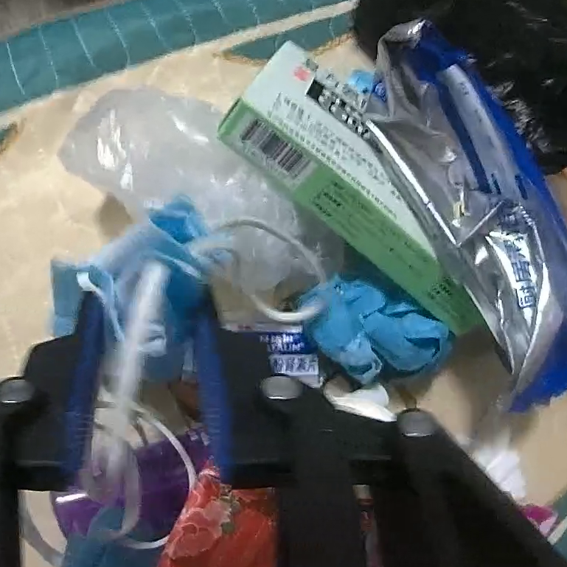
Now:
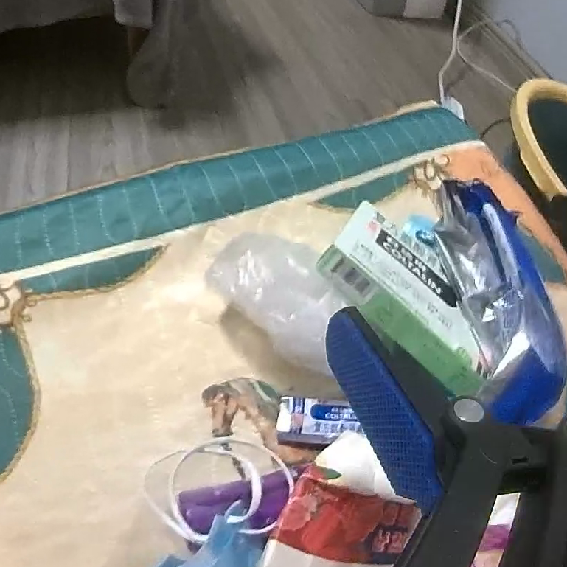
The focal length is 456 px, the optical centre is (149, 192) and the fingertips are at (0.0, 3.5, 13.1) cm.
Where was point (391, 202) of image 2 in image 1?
[327, 52]
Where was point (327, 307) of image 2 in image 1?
[240, 190]
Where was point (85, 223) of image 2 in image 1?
out of view
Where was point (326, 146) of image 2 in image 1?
out of view
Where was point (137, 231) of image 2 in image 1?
out of view
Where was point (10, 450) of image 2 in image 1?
out of view
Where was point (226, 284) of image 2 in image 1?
[82, 162]
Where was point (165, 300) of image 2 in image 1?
[25, 195]
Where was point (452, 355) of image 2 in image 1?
[430, 262]
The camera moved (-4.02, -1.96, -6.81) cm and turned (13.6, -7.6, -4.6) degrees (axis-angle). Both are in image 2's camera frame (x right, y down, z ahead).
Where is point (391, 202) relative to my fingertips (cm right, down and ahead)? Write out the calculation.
Match in image 1: (327, 52)
Lens distortion: too large to triangulate
Estimated depth ≈ 28.9 cm
Right of the camera ≈ 17.0 cm
Down from the camera ≈ 0.7 cm
From the fingertips = (right, down, depth) − fingertips = (17.0, 0.7, 28.9) − (0.0, 3.5, 13.1) = (17.0, -2.8, 15.8) cm
Between the fingers? no
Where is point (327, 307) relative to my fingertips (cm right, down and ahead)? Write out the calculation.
Match in image 1: (240, 190)
Lens distortion: too large to triangulate
Estimated depth ≈ 20.8 cm
Right of the camera ≈ 8.8 cm
Down from the camera ≈ 5.7 cm
From the fingertips = (right, down, depth) − fingertips = (8.8, 5.7, 20.8) − (0.0, 3.5, 13.1) = (8.8, 2.2, 7.7) cm
Between the fingers? no
